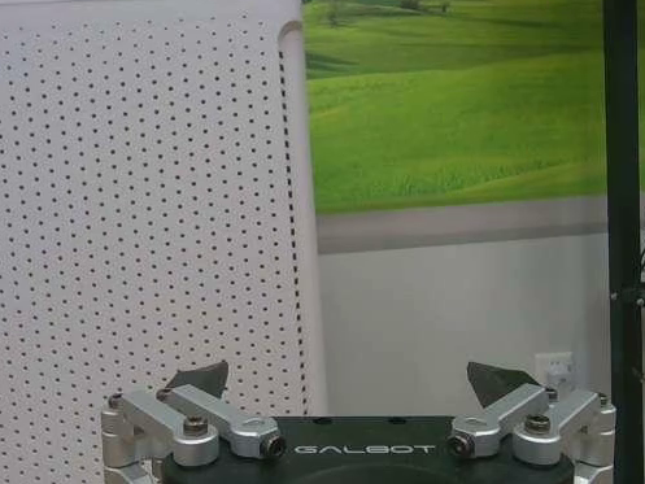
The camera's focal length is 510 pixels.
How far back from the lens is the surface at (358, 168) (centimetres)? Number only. 109.2
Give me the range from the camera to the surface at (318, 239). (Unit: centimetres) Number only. 109.6
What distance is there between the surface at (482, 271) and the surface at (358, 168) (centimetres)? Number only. 35.1
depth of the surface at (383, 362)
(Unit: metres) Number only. 1.118
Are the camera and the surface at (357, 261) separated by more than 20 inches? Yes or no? Yes
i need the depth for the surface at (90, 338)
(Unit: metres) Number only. 0.564
